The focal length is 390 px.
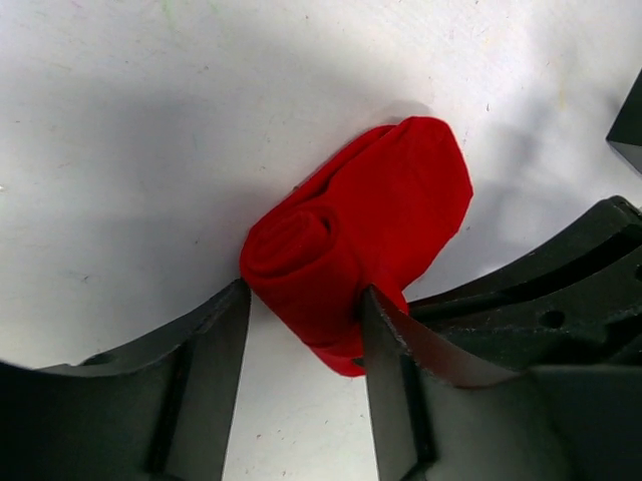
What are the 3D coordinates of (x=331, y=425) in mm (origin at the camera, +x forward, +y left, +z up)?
(228, -7, -106)

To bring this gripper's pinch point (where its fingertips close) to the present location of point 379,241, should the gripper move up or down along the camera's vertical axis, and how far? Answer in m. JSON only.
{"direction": "up", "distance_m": 0.018}

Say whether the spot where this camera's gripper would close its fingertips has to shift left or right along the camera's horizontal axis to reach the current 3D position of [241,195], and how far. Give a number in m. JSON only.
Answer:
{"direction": "left", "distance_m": 0.022}

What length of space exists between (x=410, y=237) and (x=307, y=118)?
0.07 meters

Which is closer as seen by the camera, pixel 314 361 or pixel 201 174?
pixel 201 174

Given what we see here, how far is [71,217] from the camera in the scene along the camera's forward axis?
4.34 inches

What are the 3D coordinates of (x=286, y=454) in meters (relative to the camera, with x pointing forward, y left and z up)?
(0.214, 0.018, -0.116)

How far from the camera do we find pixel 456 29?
0.16 m

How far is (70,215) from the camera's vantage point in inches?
4.34

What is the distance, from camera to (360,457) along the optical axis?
0.862ft

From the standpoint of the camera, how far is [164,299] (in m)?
0.14

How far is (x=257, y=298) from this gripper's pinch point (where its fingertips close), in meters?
0.02

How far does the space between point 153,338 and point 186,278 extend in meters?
0.05

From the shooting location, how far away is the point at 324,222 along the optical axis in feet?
0.46

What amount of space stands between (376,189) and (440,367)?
0.09 m

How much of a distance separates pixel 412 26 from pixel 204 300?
0.431 feet

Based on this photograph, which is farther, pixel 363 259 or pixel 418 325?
pixel 363 259

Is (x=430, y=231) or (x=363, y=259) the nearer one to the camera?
(x=363, y=259)

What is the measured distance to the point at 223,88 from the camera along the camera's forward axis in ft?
0.39

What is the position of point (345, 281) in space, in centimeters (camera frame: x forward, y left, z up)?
(14.2, -0.9, -1.4)

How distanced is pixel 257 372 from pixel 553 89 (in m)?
0.22

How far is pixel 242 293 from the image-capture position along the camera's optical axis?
5.25 inches

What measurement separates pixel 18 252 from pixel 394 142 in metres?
0.13

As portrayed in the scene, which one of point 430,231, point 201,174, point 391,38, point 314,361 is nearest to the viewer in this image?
point 201,174

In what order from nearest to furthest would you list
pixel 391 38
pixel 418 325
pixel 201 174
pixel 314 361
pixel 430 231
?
pixel 418 325, pixel 201 174, pixel 391 38, pixel 430 231, pixel 314 361

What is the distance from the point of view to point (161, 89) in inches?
4.35

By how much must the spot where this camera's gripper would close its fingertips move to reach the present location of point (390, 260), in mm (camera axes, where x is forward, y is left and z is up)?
(14, -35, 11)
